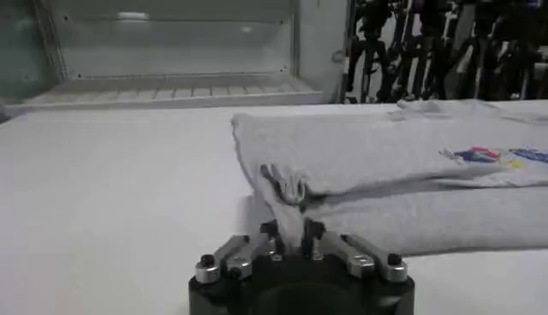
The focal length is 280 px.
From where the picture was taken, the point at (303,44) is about 43.7 inches away.
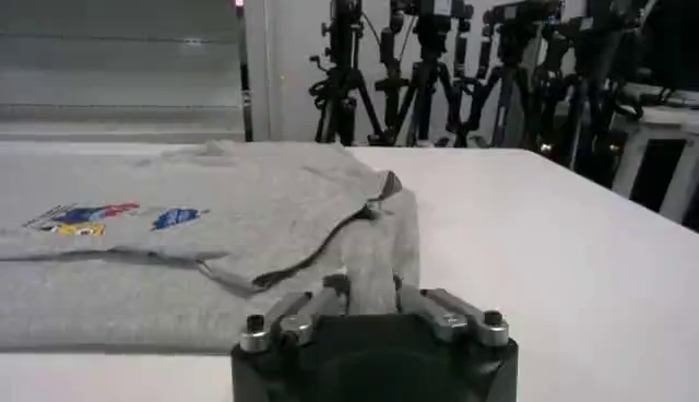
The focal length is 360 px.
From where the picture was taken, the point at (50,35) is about 43.3 inches away.
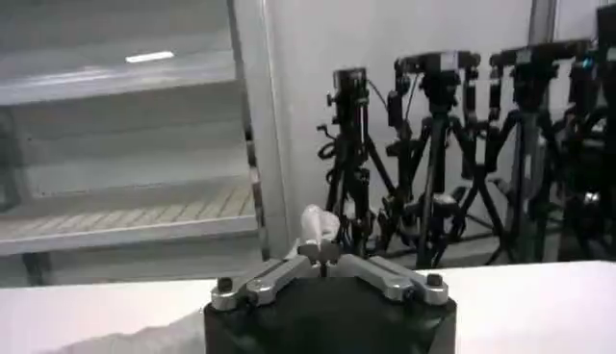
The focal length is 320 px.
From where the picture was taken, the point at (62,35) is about 41.7 inches away.
